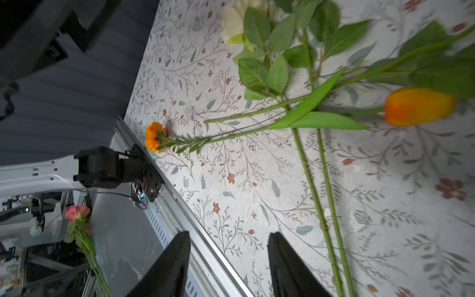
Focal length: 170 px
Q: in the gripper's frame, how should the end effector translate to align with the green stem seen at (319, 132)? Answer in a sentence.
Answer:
Adjust 111 millimeters right and 7 millimeters up.
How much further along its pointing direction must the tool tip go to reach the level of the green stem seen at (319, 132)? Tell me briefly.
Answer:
Still 134 millimeters.
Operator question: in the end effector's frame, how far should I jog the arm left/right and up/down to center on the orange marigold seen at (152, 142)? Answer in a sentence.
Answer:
Shift 186 millimeters left and 82 millimeters down.
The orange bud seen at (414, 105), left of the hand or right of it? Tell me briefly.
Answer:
The orange bud seen at (414, 105)? right.
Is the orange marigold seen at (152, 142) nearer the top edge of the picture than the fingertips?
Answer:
Yes.
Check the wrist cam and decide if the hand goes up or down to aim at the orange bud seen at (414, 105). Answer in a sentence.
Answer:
It's up.
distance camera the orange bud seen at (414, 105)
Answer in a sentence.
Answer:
That's 148 millimeters.
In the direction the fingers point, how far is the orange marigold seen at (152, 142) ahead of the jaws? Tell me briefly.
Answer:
Something like 289 millimeters.
